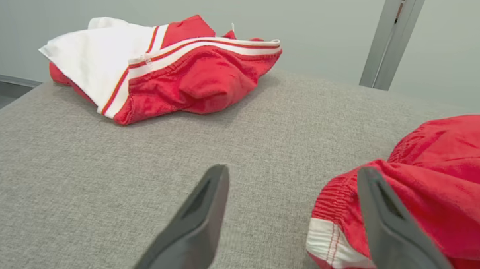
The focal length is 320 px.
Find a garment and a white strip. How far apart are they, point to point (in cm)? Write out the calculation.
Garment: pixel (149, 72), depth ≈ 28.0 cm
White strip: pixel (328, 244), depth ≈ 17.6 cm
Difference in the image plane ≈ 18.8 cm
Depth difference = 28.0 − 17.6 = 10.4 cm
Distance = √(difference in the image plane² + depth difference²) = √(18.8² + 10.4²) = 21.5 cm
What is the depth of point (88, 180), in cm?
22.6
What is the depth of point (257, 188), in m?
0.24
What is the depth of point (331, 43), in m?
0.71
